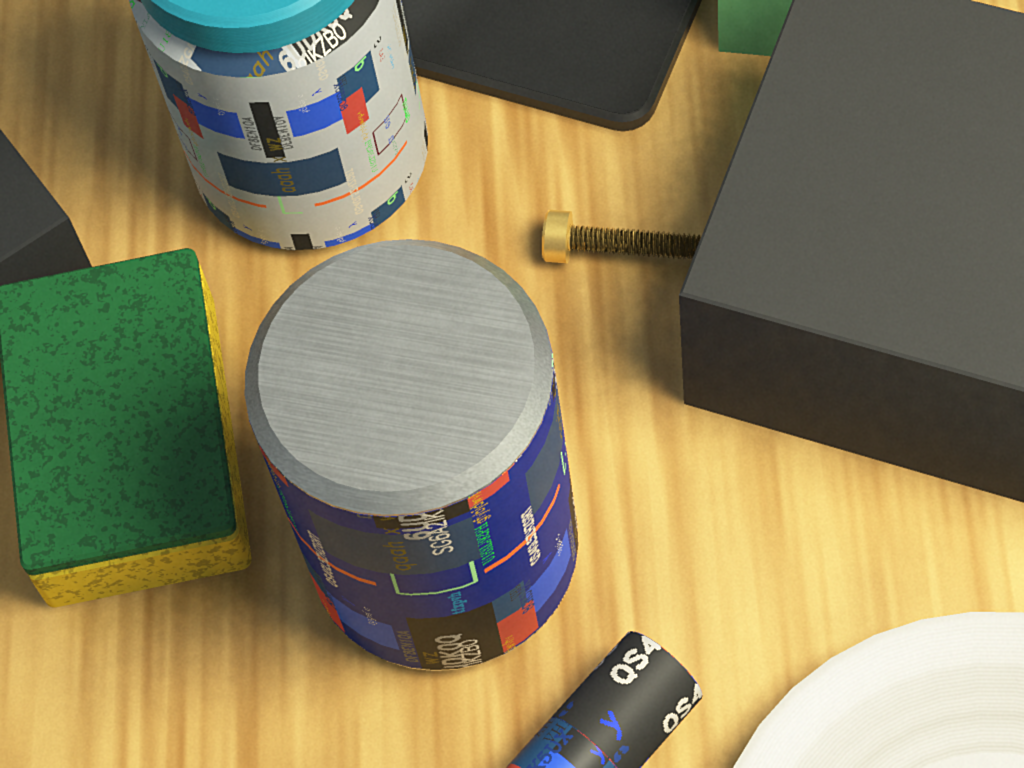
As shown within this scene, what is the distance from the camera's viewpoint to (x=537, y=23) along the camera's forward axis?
0.750 m

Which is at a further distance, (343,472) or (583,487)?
(583,487)

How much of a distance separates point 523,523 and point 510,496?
0.019 meters

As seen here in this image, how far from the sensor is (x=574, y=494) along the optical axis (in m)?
0.685

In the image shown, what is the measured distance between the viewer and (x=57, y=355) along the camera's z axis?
2.248ft

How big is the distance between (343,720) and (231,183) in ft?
0.509

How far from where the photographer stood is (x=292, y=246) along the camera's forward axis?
72.1 cm

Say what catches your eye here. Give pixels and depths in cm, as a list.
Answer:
- sponge [120,429]: 67.3 cm
- can [418,450]: 57.3 cm

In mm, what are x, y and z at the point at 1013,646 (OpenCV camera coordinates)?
(130, 68, 636)

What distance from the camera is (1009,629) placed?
2.088 feet

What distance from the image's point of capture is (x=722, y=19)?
0.734 metres

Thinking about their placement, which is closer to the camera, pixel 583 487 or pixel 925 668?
pixel 925 668

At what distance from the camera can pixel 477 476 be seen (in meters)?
0.570

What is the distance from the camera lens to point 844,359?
0.637 meters

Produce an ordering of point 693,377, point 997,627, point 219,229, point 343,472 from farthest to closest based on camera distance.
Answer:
point 219,229 > point 693,377 > point 997,627 > point 343,472

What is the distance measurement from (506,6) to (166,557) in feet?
0.676

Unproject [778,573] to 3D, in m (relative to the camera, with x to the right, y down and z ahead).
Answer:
(0.072, 0.051, 0.669)

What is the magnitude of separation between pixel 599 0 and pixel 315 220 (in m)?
0.117
